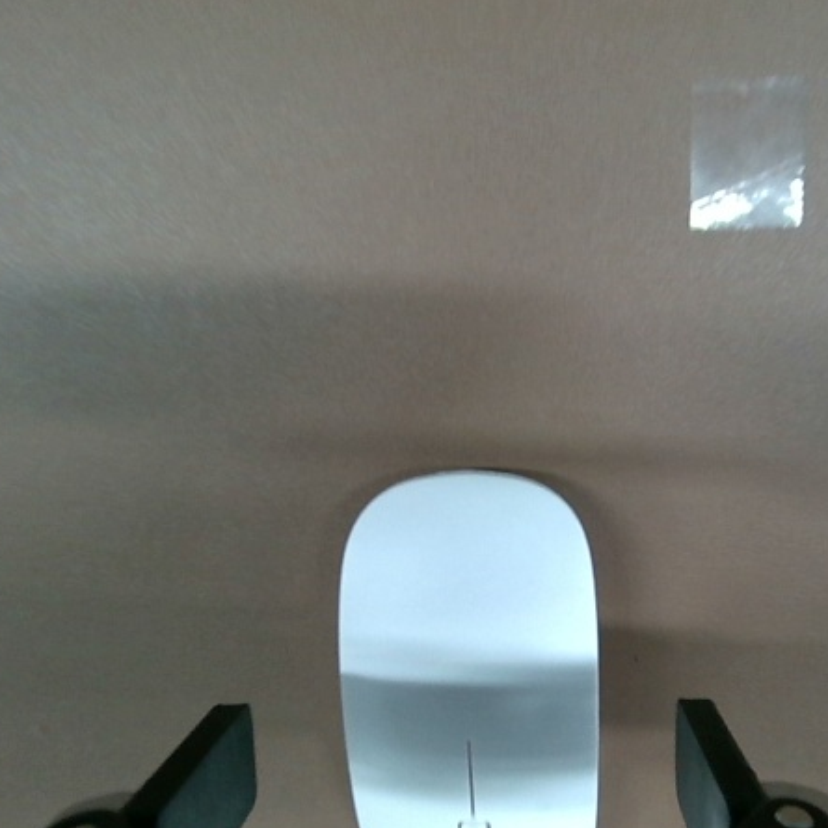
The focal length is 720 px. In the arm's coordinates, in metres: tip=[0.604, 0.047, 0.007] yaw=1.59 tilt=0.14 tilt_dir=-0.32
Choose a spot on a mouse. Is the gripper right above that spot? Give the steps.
Mouse: at (467, 613)
Going straight down, the gripper lands at: (469, 710)
Error right in the image ≈ -0.001 m
Error up in the image ≈ 0.023 m
Image right, in the arm's axes = (cos(yaw), sin(yaw)) = (cos(1.59), sin(1.59)) = (-0.019, 1.000)
Image up, in the arm's axes = (-sin(yaw), cos(yaw)) = (-1.000, -0.019)
Move = error right · image right + error up · image up = -0.001 · (-0.019, 1.000) + 0.023 · (-1.000, -0.019) = (-0.023, -0.001) m
Goal = tip + move = (0.604, 0.047) + (-0.023, -0.001) = (0.581, 0.046) m
Length of the move = √((-0.023)² + (-0.001)²) = 0.023 m
Lined up (within 0.02 m)? 0.023 ≥ 0.02, so no
